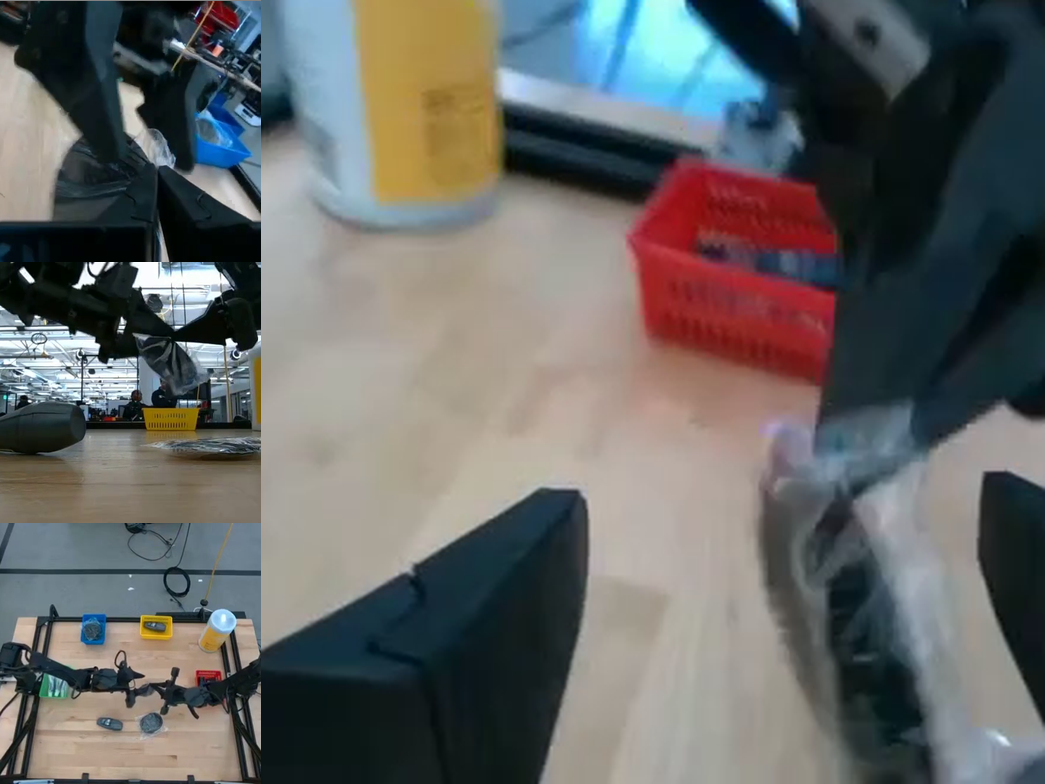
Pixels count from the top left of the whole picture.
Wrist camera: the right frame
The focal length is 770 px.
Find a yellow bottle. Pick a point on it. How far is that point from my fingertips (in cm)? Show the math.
Where the fingertips would meet: at (779, 502), depth: about 11.0 cm
Yellow bottle: at (394, 74), depth: about 38.3 cm
Forward = object depth - fingertip depth = 38.3 - 11.0 = 27.3 cm
Right of the fingertips: about -16.7 cm
Down from the fingertips: about -16.6 cm
Straight-line distance = sqrt(forward^2 + right^2 + down^2) = sqrt(27.3^2 + (-16.7)^2 + (-16.6)^2) = 36.1 cm
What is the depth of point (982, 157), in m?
0.12
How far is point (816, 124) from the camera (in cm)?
15.4
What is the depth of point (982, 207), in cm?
12.2
